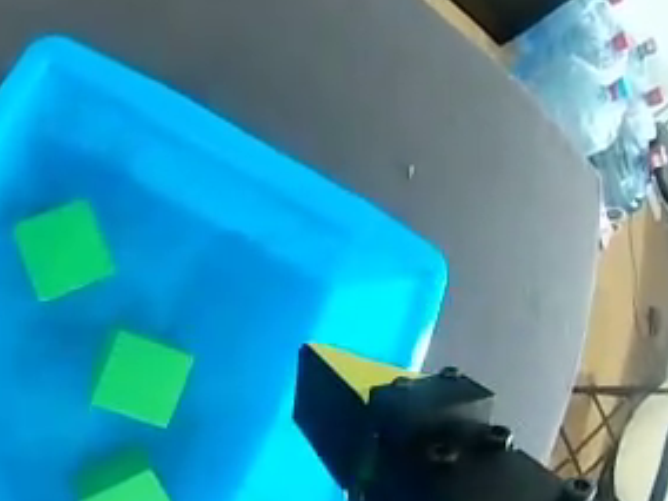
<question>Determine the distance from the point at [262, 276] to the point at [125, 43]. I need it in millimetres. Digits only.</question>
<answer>126</answer>
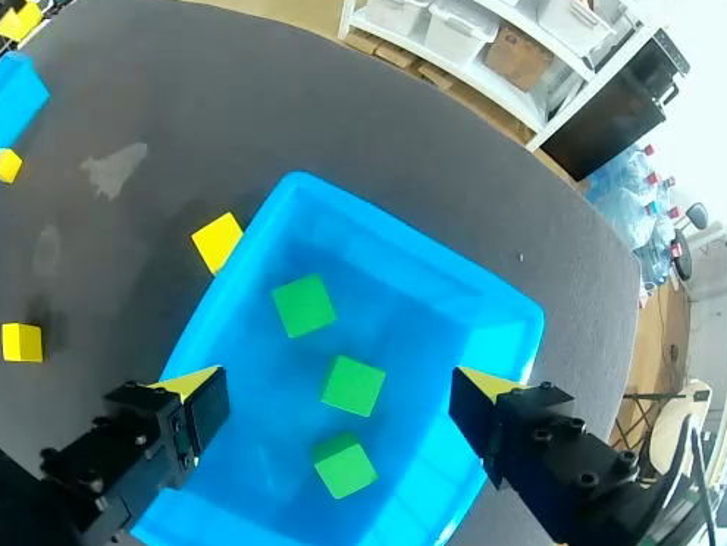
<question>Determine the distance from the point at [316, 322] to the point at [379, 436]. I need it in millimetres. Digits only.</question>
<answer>91</answer>
